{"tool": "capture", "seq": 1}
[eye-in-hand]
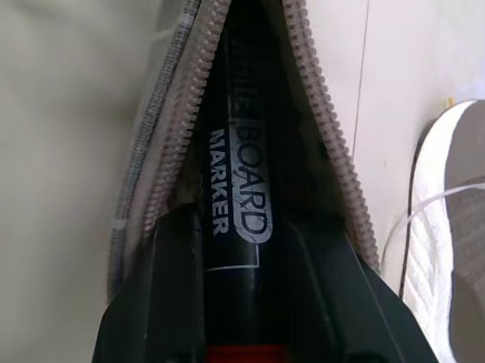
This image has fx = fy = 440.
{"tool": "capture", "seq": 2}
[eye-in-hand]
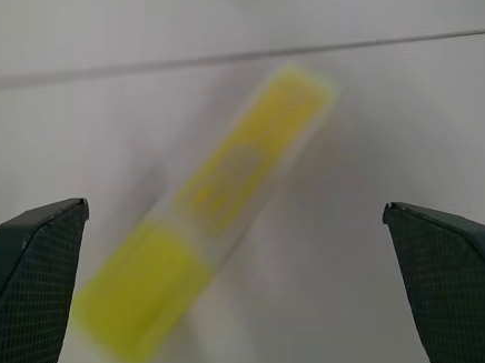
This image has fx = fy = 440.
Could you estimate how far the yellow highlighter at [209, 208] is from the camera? Approximately 13.4 cm.
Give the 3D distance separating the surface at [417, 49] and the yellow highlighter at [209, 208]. Approximately 11.5 cm.
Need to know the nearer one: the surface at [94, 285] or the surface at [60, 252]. The surface at [60, 252].
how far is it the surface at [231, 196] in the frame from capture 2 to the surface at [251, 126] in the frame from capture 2 Approximately 2.8 cm.
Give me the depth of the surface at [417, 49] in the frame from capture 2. Approximately 18.7 cm.
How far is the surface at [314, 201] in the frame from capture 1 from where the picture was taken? Approximately 8.4 cm.
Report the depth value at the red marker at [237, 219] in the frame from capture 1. Approximately 8.2 cm.
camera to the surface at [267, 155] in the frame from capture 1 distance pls Approximately 8.7 cm.
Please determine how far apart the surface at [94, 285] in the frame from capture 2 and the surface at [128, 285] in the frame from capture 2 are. Approximately 0.9 cm.
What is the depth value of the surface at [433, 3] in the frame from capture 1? Approximately 47.0 cm.
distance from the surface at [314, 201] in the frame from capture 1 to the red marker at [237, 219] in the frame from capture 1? Approximately 1.5 cm.
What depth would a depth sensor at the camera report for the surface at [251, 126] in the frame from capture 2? Approximately 15.1 cm.
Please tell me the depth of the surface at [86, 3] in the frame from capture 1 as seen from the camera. Approximately 15.4 cm.
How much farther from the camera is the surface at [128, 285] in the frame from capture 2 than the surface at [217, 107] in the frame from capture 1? 3.1 cm.
